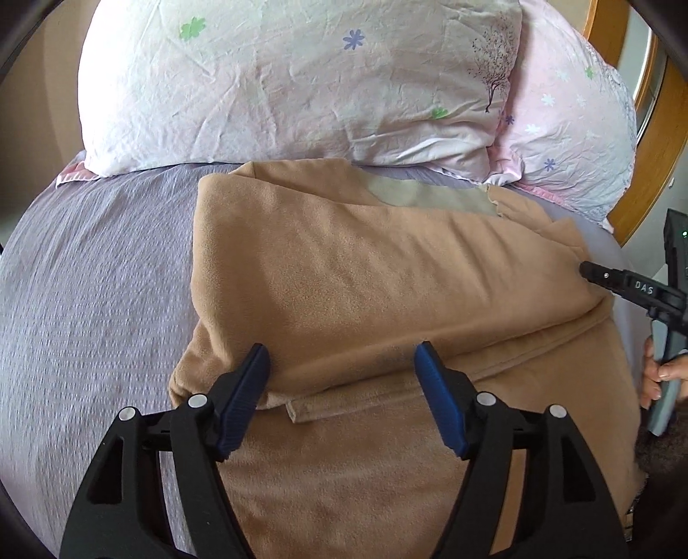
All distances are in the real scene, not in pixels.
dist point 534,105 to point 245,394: 40 cm
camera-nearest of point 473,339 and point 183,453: point 183,453
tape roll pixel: no tape roll in view
